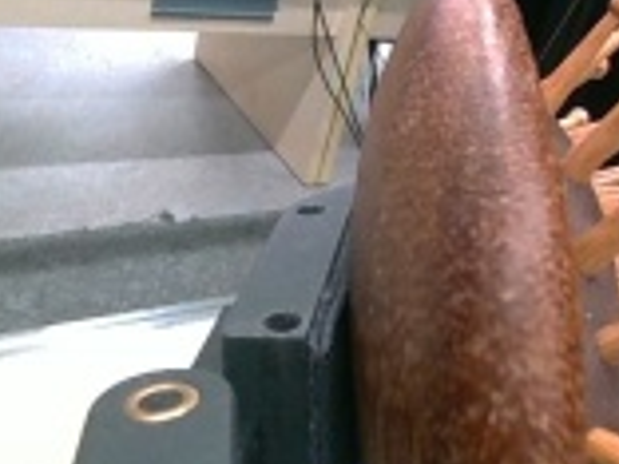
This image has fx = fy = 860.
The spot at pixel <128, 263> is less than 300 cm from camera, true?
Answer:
yes
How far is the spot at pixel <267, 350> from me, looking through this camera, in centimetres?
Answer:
approximately 8.1 cm
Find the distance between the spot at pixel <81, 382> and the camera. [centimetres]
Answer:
approximately 38.5 cm
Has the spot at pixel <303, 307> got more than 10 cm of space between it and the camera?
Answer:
no
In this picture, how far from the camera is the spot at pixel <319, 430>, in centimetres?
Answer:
approximately 8.2 cm
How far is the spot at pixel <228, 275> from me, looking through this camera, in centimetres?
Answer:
approximately 144.6 cm
